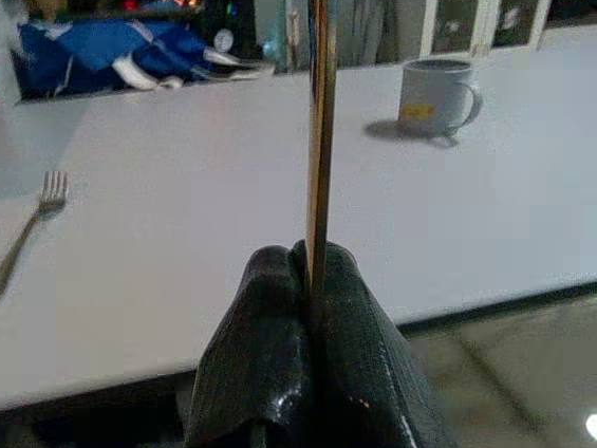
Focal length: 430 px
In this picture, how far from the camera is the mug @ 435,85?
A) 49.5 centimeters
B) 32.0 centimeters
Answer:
A
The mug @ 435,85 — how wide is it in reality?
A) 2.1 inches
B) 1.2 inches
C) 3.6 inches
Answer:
C
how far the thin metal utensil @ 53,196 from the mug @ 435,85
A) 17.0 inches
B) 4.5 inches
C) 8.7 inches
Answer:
A
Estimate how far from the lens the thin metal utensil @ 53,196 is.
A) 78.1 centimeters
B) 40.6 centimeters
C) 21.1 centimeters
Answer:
B
